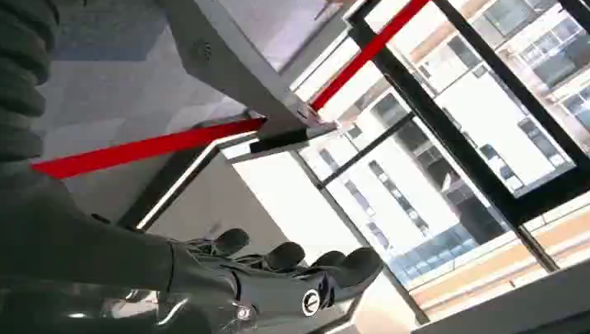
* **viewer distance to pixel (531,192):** 9.9 ft
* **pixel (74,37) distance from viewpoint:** 5.0 ft
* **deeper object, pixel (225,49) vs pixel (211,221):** Pixel (211,221)
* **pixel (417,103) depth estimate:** 10.7 ft
